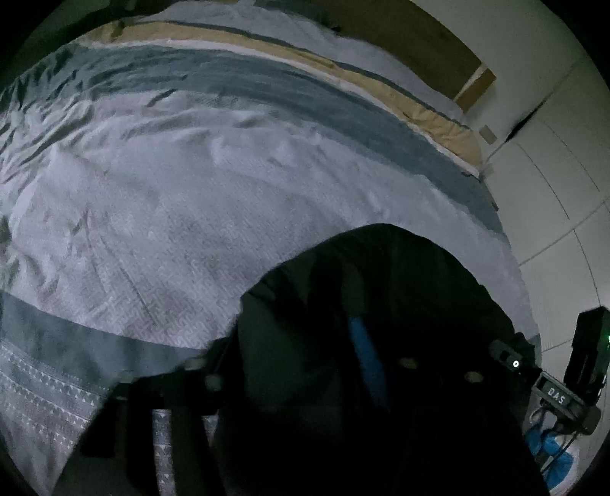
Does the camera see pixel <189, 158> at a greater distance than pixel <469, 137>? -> nope
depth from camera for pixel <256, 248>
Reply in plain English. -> Roughly 185 millimeters from the viewpoint.
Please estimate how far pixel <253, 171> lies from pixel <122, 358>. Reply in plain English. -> Around 201 millimeters.
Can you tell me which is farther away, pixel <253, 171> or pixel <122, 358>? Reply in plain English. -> Pixel <253, 171> sits farther back.
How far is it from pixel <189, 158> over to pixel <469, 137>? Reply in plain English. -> Approximately 1051 millimeters.
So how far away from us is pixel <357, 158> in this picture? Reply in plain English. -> Estimated at 317 millimeters.
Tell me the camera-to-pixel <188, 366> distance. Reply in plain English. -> Close to 73 millimeters.
